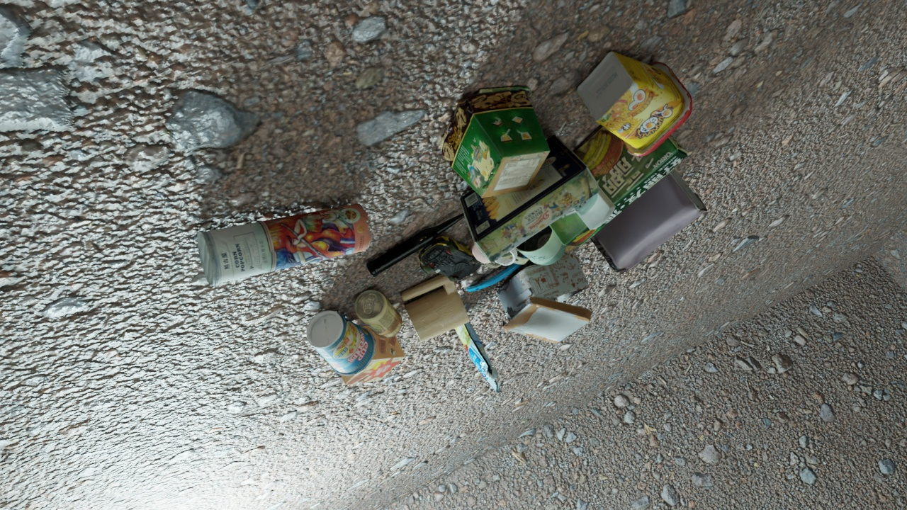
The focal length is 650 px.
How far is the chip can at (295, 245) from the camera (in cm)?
86.0
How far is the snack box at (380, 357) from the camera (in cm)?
128.1
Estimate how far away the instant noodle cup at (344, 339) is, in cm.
115.9
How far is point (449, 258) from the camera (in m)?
1.123
